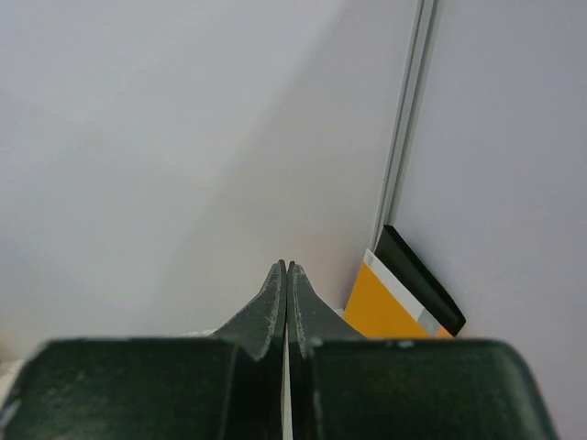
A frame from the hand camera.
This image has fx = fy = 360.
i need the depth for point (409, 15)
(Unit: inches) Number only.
23.0
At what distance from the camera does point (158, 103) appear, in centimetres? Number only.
56.9
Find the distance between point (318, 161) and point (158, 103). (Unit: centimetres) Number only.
30.2
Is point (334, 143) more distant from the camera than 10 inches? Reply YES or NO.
YES
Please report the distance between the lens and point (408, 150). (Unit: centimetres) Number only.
68.8
